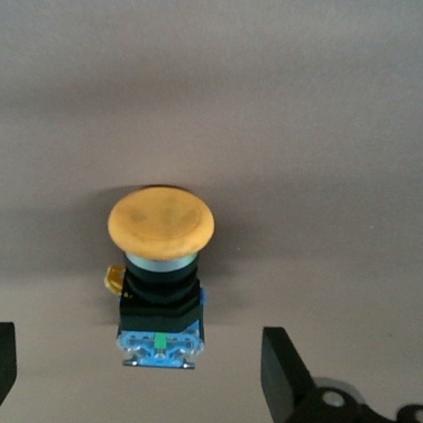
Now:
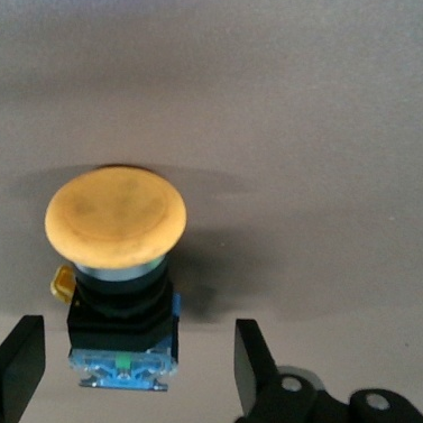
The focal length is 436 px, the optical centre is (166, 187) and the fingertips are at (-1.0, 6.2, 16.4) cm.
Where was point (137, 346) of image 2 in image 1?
[173, 328]
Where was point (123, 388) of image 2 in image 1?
[158, 367]
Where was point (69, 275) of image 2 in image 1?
[117, 273]
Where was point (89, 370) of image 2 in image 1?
[131, 351]
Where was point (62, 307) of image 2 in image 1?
[112, 297]
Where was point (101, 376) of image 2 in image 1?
[141, 355]
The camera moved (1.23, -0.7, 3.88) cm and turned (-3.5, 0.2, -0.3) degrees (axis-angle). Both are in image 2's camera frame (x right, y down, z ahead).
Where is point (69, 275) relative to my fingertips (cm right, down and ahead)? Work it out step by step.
Match in image 1: (117, 273)
Lens distortion: small
Without the rotation = (117, 273) rotated by (3.5, -0.2, 0.3) degrees = (116, 245)
Parallax in x = 116 − 69 = 47 px
Pixels from centre = 116 − 166 = -50 px
Depth = (focal length × move right − pixels from centre × move ahead) ÷ parallax = (436 × 1.23 − (-50) × 3.88) ÷ 47 = (536.28 − (-194)) ÷ 47 = 730.28 ÷ 47 = 15.5 cm
Right of the camera = (x − centre x) × depth ÷ focal length = (69 − 166) × 15.5 ÷ 436 = -3.4 cm
Down from the camera = (y − centre y) × depth ÷ focal length = (275 − 187) × 15.5 ÷ 436 = 3.1 cm
From the fingertips = (right, down, depth) − fingertips = (-3.4, 3.1, 15.5) − (-1.0, 6.2, 16.4) = (-2.4, -3.1, -0.9) cm
Would closing now pinch that exact spot? no
